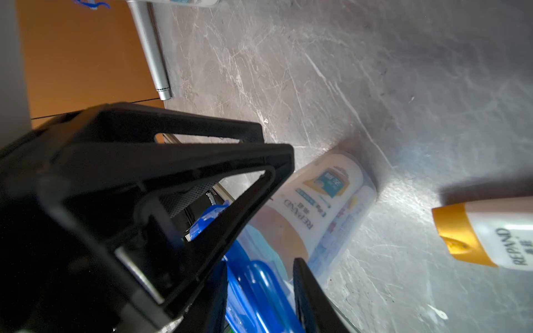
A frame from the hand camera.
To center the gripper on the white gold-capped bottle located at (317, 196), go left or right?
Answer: right
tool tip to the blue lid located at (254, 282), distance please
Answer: 0.007 metres
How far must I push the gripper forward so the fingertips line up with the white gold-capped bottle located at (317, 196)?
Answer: 0.049 metres
